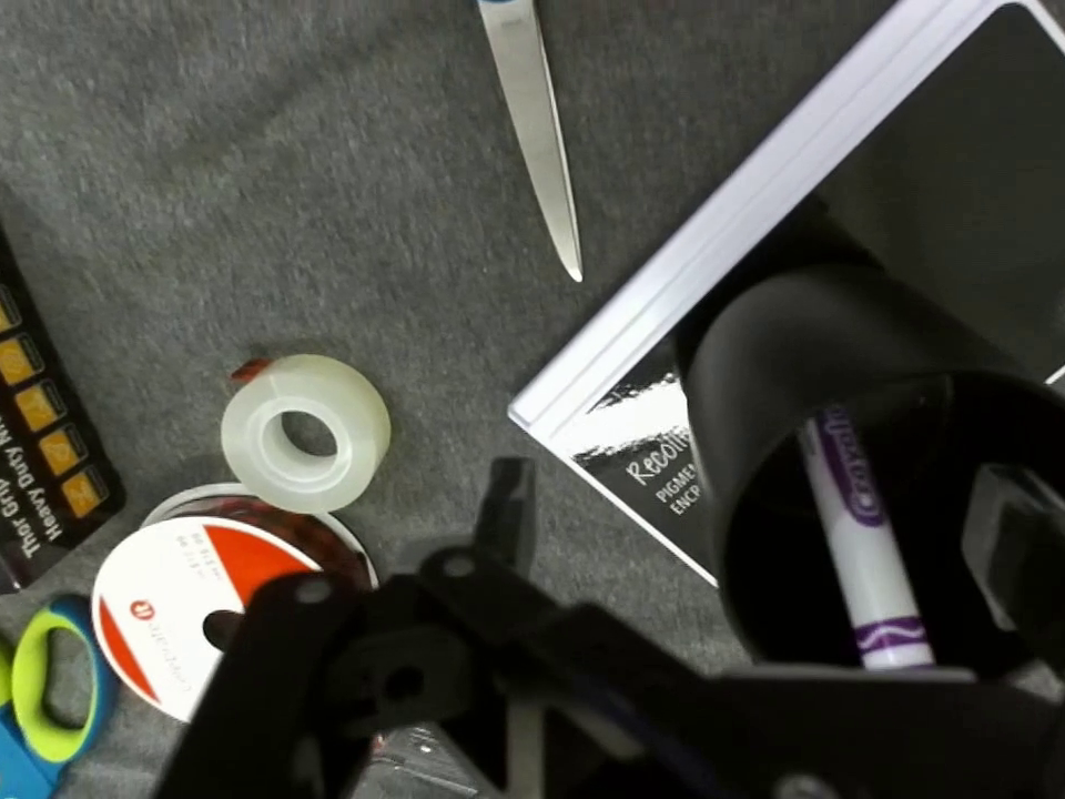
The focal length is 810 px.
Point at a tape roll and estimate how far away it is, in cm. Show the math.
Pixel: (310, 484)
Opposite edges: (238, 392), (373, 473)
Span in the image = √((373 - 238)² + (473 - 392)²) = 157 px
Real span ≈ 5.3 cm
Distance = focal length × real span / span in the image = 810 × 5.3 / 157 = 27.3 cm
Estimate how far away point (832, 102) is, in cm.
24.6
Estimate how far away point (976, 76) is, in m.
0.239
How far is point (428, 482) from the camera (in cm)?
30.6
